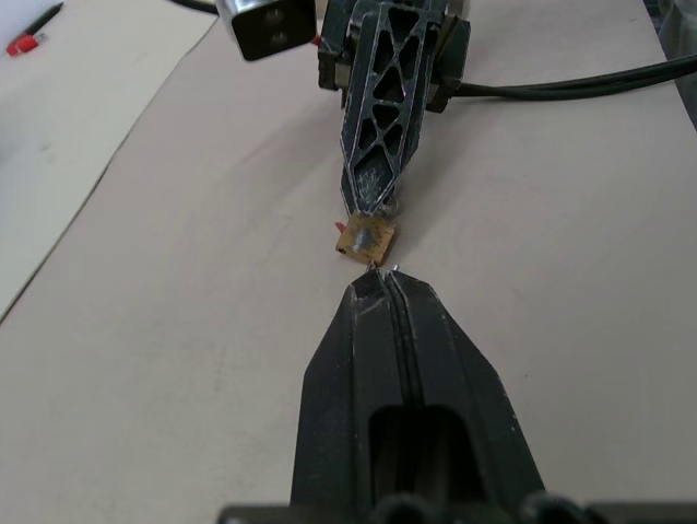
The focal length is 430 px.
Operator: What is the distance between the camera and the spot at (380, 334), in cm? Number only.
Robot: 7.0
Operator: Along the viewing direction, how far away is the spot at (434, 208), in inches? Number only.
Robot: 8.6
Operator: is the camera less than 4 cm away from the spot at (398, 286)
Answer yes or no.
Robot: No
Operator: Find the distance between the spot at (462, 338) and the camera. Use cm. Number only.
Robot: 7.2
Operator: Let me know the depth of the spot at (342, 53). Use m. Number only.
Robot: 0.186
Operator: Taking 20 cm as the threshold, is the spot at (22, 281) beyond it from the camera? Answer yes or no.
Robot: Yes
